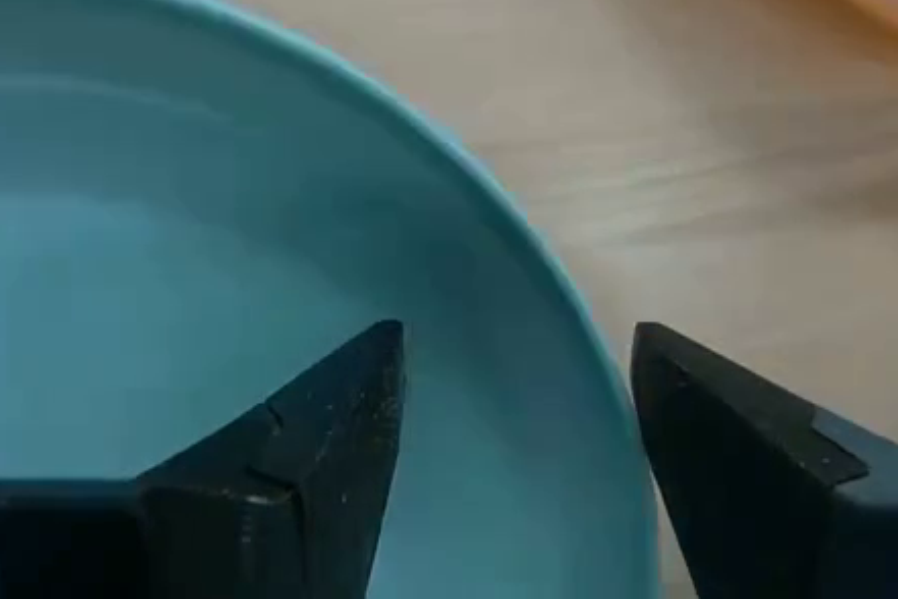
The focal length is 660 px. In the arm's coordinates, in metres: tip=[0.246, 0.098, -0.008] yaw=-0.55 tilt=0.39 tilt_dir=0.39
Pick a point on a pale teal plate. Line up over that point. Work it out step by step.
Pale teal plate: at (55, 274)
Spot straight below the gripper: (520, 348)
Error right in the image ≈ -0.074 m
Error up in the image ≈ 0.015 m
Image right, in the arm's axes = (cos(yaw), sin(yaw)) = (cos(-0.55), sin(-0.55)) = (0.853, -0.523)
Image up, in the arm's axes = (-sin(yaw), cos(yaw)) = (0.523, 0.853)
Move = error right × image right + error up × image up = -0.074 × (0.853, -0.523) + 0.015 × (0.523, 0.853) = (-0.055, 0.051) m
Target = tip + move = (0.246, 0.098) + (-0.055, 0.051) = (0.191, 0.149) m
Length of the move = √((-0.055)² + 0.051²) = 0.075 m
Lined up before moving (within 0.02 m)? 0.075 ≥ 0.02, so no
